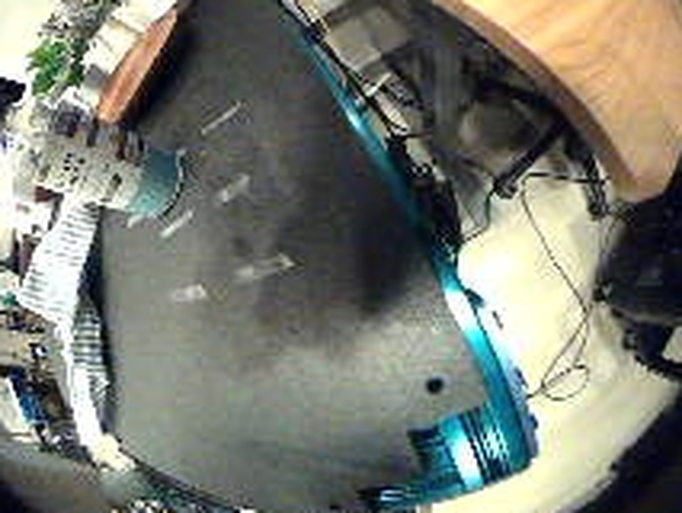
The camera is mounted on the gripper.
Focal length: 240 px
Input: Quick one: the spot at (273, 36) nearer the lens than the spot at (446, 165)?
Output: Yes.
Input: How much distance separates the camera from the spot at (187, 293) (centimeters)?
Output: 17.9 cm.
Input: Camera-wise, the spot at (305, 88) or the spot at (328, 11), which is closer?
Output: The spot at (305, 88).
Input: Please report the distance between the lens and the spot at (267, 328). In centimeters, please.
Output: 15.2 cm.
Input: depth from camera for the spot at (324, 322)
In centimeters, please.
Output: 14.0 cm.
